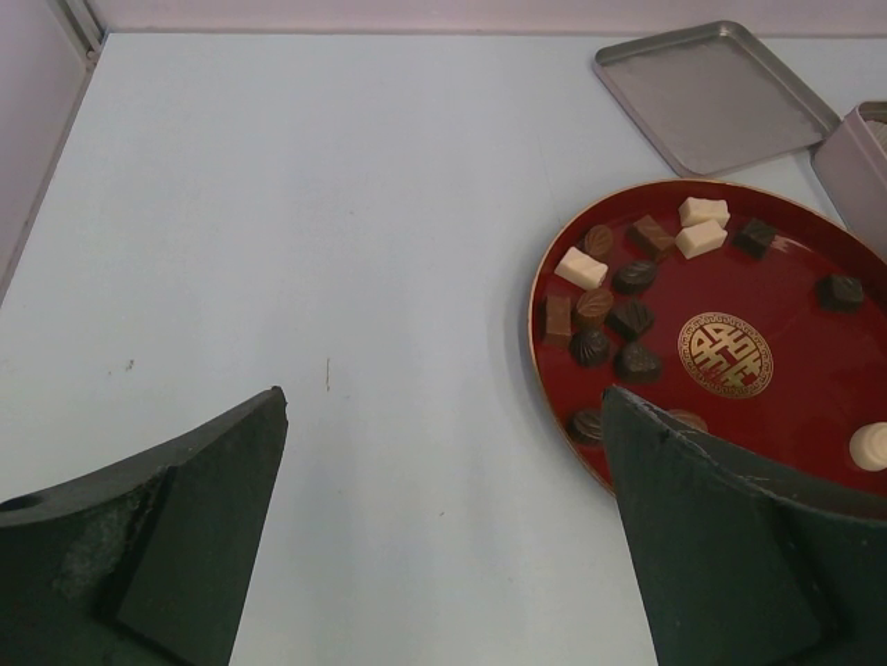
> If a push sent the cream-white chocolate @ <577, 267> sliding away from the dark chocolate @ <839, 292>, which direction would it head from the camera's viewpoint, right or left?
left
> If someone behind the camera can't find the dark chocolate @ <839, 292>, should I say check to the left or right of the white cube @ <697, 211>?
right
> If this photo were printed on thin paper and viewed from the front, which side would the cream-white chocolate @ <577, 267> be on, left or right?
right
